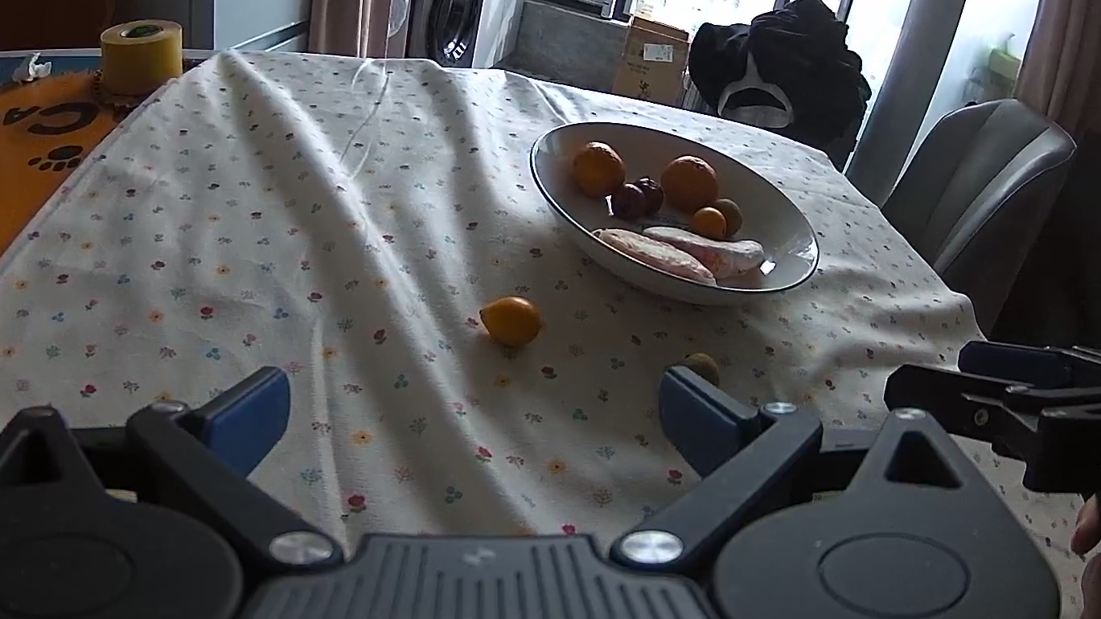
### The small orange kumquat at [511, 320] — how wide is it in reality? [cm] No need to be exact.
3 centimetres.

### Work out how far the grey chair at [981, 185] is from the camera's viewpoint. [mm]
920 millimetres.

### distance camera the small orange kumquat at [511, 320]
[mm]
291 millimetres.

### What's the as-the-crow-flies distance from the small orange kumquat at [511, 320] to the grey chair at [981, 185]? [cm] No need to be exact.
123 centimetres.

